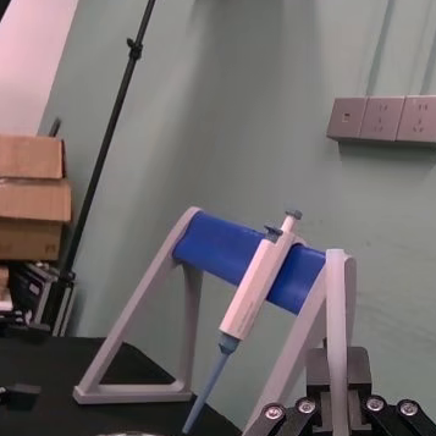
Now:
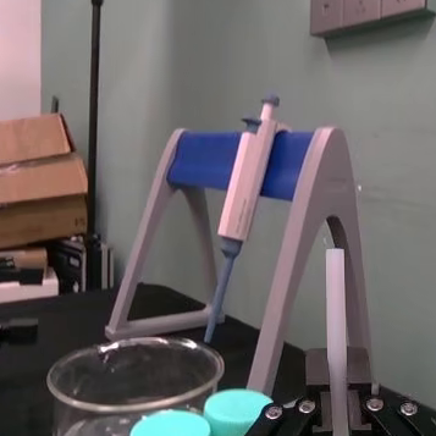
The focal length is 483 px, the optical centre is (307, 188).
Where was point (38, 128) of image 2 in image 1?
[37, 149]
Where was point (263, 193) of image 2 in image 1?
[268, 298]
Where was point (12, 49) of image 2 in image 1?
[30, 65]
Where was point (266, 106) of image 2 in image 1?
[289, 219]
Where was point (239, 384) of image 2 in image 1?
out of view
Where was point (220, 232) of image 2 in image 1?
[222, 328]
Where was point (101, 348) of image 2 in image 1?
out of view
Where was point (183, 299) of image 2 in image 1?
[152, 367]
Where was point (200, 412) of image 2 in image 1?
out of view
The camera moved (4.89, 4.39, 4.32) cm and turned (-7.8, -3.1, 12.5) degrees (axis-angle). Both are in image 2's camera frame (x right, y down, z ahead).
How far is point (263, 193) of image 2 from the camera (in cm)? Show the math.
In image 1: (268, 298)
Lens distortion: small
Without the rotation = (268, 298) rotated by (7.8, 3.1, -12.5) degrees = (312, 234)
Disparity in x = 312 - 263 = 49 px
Pixels from centre = 312 - 307 = 5 px
Depth = (focal length * move right - pixels from centre * move ahead) / disparity = (483 * 4.89 - 5 * 4.32) / 49 = (2361.87 - 21.6) / 49 = 2340.27 / 49 = 47.8 cm
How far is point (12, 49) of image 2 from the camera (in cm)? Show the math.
In image 1: (30, 65)
Lens distortion: small
Without the rotation = (30, 65) rotated by (7.8, 3.1, -12.5) degrees = (27, 59)
Disparity in x = 27 - 12 = 15 px
Pixels from centre = 27 - 307 = -280 px
Depth = (focal length * move right - pixels from centre * move ahead) / disparity = (483 * 4.89 - (-280) * 4.32) / 15 = (2361.87 - (-1209.6)) / 15 = 3571.47 / 15 = 238.1 cm
